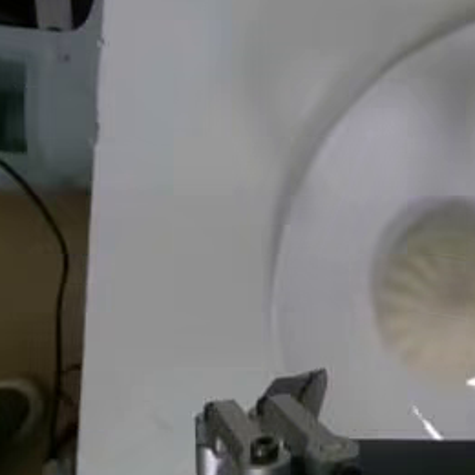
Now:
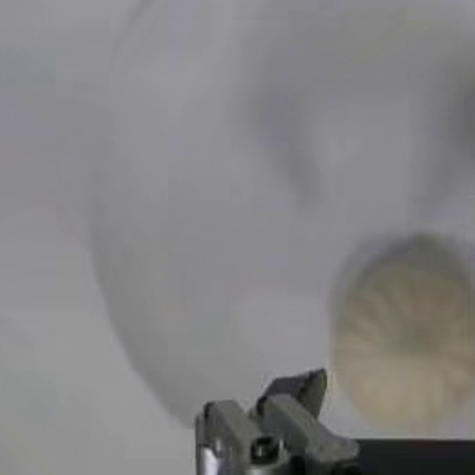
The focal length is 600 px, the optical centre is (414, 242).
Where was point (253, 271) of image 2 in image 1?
[417, 380]
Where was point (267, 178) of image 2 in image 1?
[429, 293]
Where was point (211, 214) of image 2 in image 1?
[378, 329]
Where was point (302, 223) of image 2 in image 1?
[462, 333]
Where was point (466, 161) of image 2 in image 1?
out of view
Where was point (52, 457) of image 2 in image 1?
out of view
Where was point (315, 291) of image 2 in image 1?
out of view
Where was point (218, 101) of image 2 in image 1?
[383, 224]
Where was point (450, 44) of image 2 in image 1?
out of view
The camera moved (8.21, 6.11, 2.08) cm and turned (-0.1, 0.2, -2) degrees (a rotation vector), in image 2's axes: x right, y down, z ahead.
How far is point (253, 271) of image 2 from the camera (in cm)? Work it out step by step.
Same point in image 1: (417, 380)
Lens distortion: small
Corrected for the turn = (417, 380) rotated by (0.1, -0.2, 2) degrees = (410, 379)
Parallax in x = 410 - 253 = 157 px
Pixels from centre = 410 - 414 = -4 px
Depth = (focal length × move right - pixels from centre × move ahead) / parallax = (600 × 8.21 - (-4) × 2.08) / 157 = (4926 - (-8.32)) / 157 = 4934.32 / 157 = 31.4 cm
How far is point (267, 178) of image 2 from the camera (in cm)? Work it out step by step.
Same point in image 1: (429, 293)
Lens distortion: small
Corrected for the turn = (429, 293) rotated by (0.1, -0.2, 2) degrees = (425, 292)
Parallax in x = 425 - 267 = 158 px
Pixels from centre = 425 - 414 = 11 px
Depth = (focal length × move right - pixels from centre × move ahead) / parallax = (600 × 8.21 - 11 × 2.08) / 158 = (4926 - 22.88) / 158 = 4903.12 / 158 = 31.0 cm
